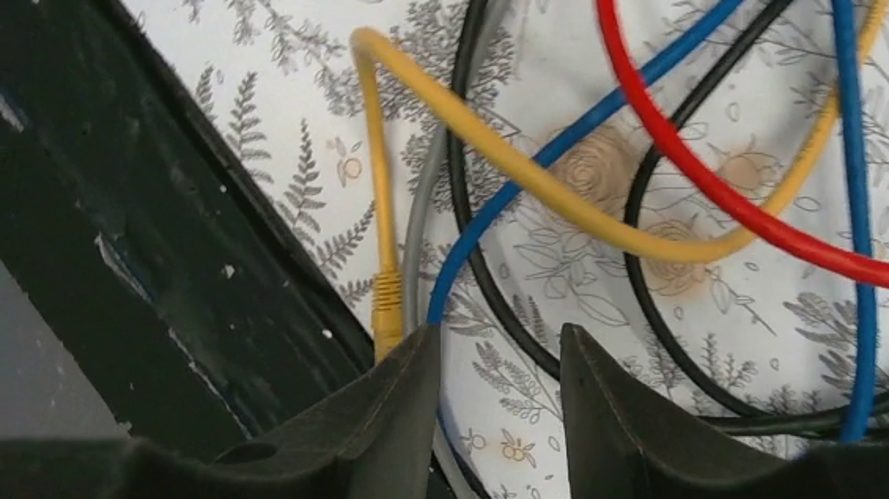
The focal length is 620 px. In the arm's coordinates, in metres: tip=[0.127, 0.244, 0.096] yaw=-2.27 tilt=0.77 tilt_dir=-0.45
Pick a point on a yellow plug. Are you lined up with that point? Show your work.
Yellow plug: pixel (386, 310)
Where the gripper would land if it went straight down: (554, 282)
Gap right in the picture ~ -0.063 m
Gap up in the picture ~ -0.012 m
Picture right, in the arm's axes = (cos(yaw), sin(yaw)) = (cos(-2.27), sin(-2.27)) = (-0.644, -0.765)
Picture up, in the arm's axes = (-sin(yaw), cos(yaw)) = (0.765, -0.644)
Move = gap right * picture right + gap up * picture up = -0.063 * (-0.644, -0.765) + (-0.012) * (0.765, -0.644) = (0.031, 0.056) m
Goal = tip + move = (0.127, 0.244) + (0.031, 0.056) = (0.158, 0.300) m
Length of the move = sqrt(0.031**2 + 0.056**2) = 0.064 m
Lined up (within 0.02 m)? 0.064 >= 0.02, so no
